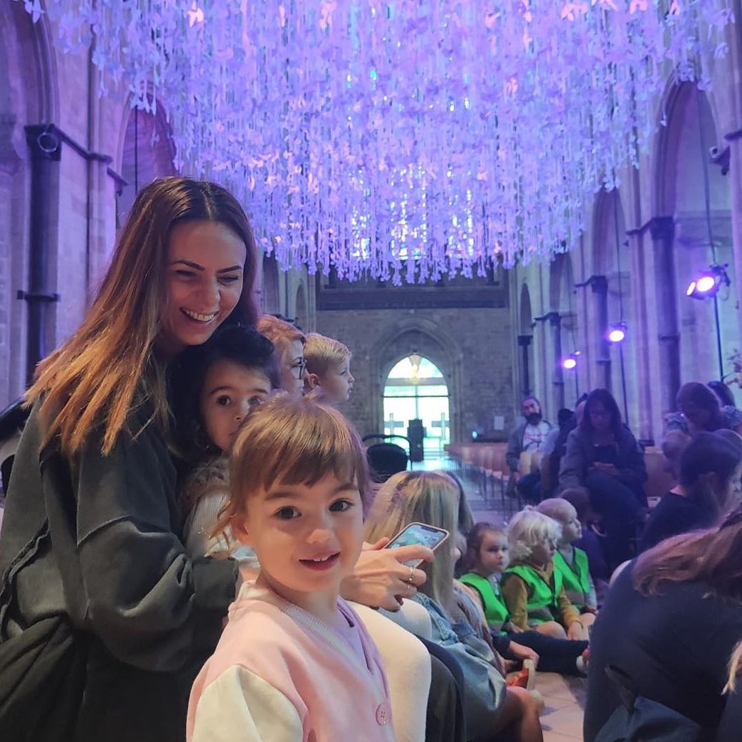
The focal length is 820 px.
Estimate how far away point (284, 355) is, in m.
1.961
